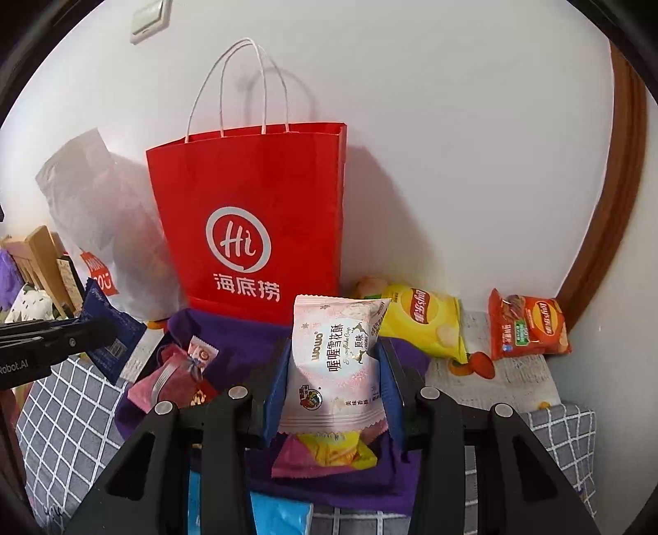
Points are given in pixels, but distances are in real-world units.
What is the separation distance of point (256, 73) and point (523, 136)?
1.228 feet

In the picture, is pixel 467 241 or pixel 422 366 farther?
pixel 467 241

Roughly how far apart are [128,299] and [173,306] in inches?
3.24

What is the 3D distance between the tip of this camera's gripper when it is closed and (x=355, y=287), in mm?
279

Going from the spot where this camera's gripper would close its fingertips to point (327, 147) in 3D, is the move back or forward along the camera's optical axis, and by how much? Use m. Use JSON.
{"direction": "forward", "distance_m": 0.058}

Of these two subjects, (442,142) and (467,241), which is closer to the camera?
(442,142)

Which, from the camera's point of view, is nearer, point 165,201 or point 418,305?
point 165,201

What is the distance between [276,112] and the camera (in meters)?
0.27

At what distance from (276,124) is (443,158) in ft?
0.73

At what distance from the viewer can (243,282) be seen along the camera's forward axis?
0.991ft

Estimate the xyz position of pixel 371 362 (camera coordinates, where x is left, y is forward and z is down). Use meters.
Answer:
(-0.016, 0.102, 0.035)

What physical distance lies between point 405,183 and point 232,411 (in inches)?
12.89

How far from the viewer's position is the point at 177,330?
305mm

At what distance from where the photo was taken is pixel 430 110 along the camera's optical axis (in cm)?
24.9

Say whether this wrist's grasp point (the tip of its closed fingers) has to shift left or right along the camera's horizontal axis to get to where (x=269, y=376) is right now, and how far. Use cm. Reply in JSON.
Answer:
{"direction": "left", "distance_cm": 2.6}

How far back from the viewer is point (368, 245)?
0.38 metres

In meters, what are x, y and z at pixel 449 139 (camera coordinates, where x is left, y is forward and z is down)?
(-0.149, 0.269, -0.182)

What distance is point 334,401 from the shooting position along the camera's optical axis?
0.315 feet

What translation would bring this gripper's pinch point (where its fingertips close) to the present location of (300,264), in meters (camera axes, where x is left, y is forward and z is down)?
(0.038, 0.142, -0.052)

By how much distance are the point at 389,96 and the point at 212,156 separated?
0.22m

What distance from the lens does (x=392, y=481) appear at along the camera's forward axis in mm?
183

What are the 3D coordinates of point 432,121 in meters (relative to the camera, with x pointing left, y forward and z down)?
(-0.124, 0.258, -0.201)

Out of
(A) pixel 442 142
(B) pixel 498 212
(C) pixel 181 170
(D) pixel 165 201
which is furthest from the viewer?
(B) pixel 498 212

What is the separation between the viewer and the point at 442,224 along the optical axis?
1.123 ft

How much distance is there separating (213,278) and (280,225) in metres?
0.14

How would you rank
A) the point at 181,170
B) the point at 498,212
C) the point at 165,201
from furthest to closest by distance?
the point at 498,212 → the point at 165,201 → the point at 181,170

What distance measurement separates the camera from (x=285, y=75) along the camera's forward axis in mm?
238
